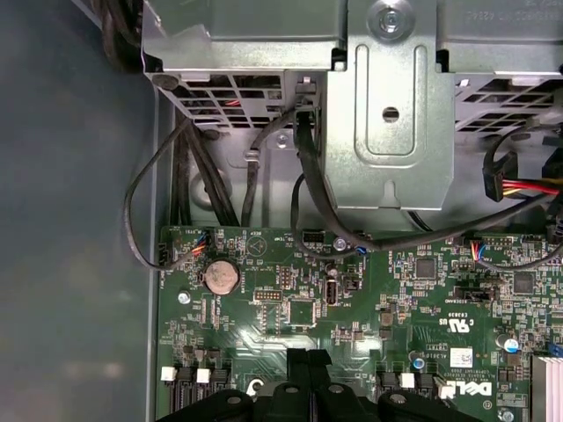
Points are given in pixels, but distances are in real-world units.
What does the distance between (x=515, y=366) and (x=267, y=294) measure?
154 mm

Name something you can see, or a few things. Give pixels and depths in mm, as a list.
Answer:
- grey drive cage (386,106): 130 mm

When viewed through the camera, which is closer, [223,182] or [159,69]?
[159,69]

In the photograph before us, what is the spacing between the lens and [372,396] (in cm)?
20.8

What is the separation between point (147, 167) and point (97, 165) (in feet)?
0.122

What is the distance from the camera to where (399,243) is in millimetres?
200

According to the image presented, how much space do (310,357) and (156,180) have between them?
137 mm

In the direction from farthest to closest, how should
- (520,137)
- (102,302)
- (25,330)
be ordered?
(520,137), (102,302), (25,330)

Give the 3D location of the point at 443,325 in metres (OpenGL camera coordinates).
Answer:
(0.098, -0.066, -0.208)

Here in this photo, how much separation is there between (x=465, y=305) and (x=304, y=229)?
0.352 ft

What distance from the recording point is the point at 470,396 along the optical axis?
0.206 m

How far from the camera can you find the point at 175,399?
0.686 ft

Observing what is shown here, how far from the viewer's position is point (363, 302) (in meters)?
0.210

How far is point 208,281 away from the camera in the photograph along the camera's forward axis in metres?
0.208

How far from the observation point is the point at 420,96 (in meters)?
0.130

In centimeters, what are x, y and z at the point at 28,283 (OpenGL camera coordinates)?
(-8.2, -2.2, -11.1)

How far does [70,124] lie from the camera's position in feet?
0.429

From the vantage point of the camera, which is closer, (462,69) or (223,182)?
(462,69)
